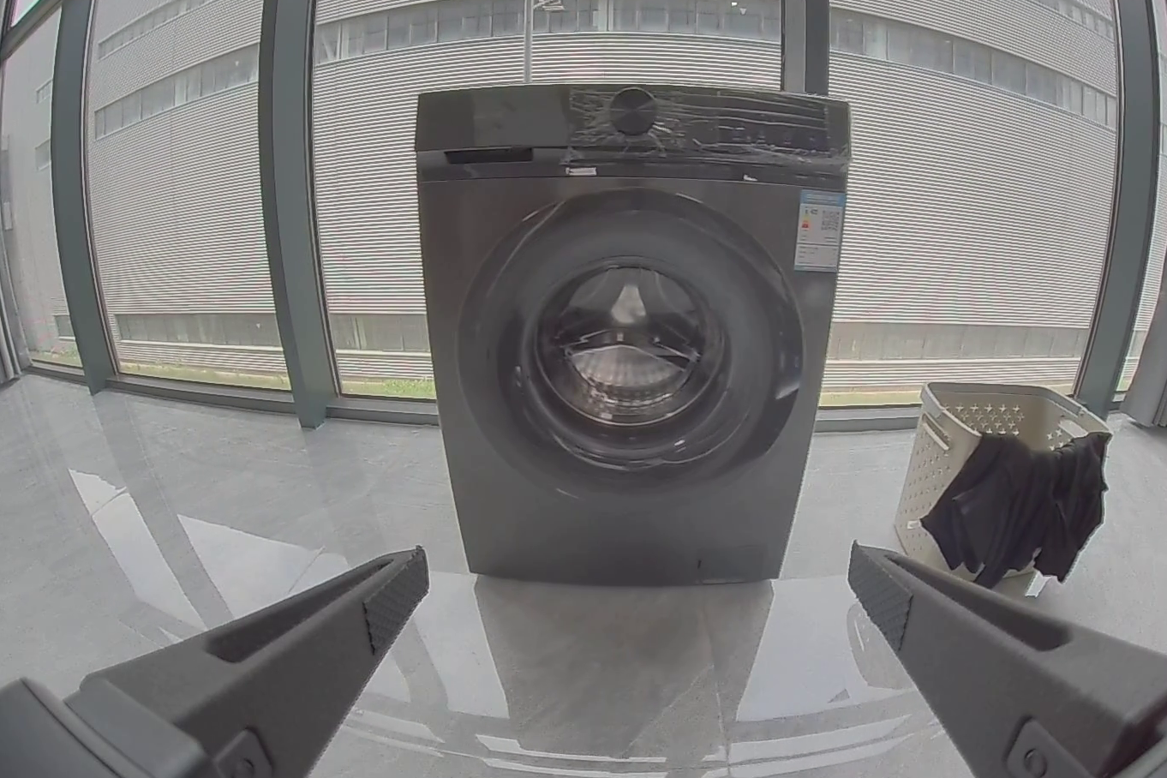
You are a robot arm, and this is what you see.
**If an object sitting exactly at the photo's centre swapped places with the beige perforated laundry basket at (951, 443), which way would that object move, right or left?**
right

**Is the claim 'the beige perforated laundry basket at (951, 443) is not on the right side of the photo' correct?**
no

